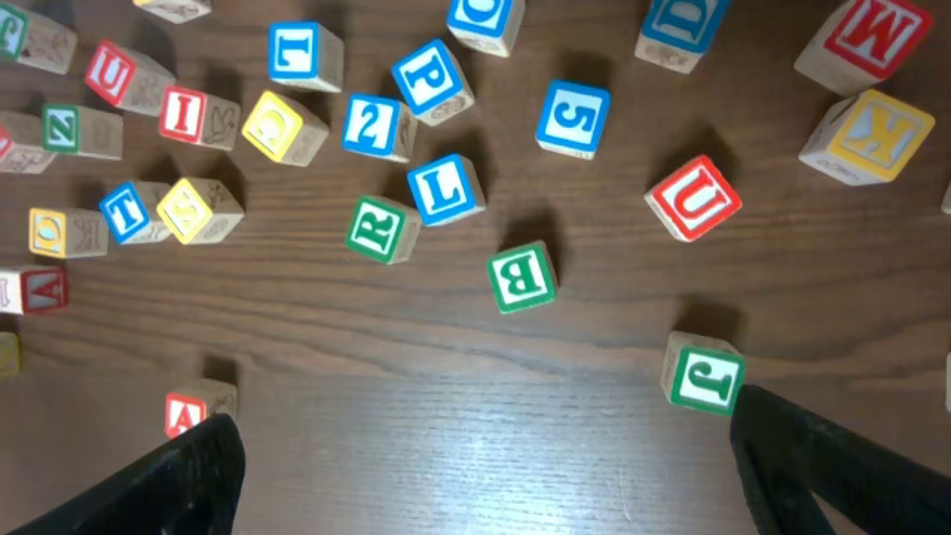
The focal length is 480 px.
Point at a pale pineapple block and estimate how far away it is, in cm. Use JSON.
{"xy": [199, 208], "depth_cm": 28.6}
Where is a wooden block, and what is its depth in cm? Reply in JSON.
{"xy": [705, 364], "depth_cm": 23.0}
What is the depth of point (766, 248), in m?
0.247
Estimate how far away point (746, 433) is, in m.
0.090
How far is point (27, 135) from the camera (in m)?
0.324
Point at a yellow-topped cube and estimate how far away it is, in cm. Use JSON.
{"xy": [286, 131], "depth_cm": 26.7}
